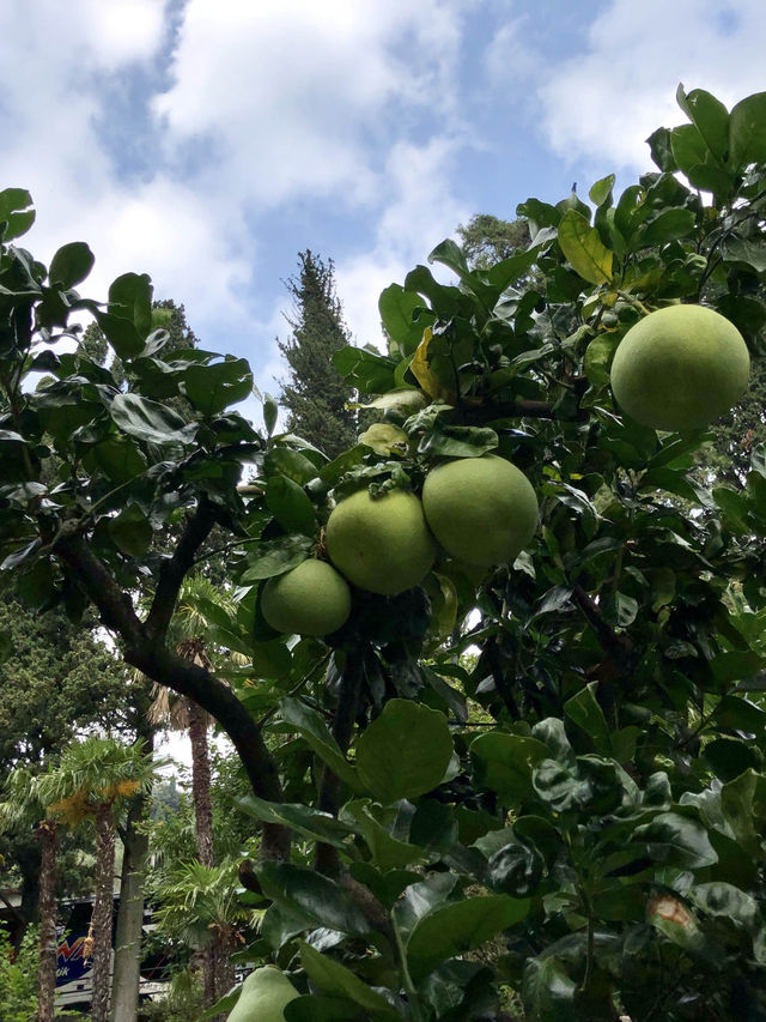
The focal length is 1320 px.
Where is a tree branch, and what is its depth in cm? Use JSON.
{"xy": [180, 676], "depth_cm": 170.9}
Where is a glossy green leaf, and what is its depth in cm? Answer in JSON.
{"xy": [461, 929], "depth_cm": 126.9}
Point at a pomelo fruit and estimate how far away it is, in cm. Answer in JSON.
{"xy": [680, 368], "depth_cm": 156.6}
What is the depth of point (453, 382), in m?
1.814
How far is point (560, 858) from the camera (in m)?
1.329
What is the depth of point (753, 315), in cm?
177.9
